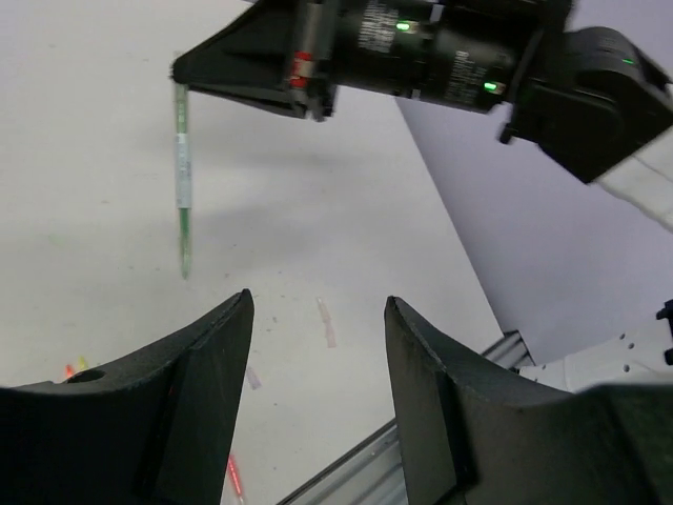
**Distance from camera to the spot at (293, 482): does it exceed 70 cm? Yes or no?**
no

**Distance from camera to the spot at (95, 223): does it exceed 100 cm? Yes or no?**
no

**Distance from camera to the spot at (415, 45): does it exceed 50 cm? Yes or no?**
no

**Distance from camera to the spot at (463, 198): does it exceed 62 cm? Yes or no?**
yes

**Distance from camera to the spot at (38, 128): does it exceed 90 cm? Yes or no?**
no

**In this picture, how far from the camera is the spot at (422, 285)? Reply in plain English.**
I'd estimate 69.6 cm.

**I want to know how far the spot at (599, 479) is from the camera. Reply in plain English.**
Looks like 3.6 cm.

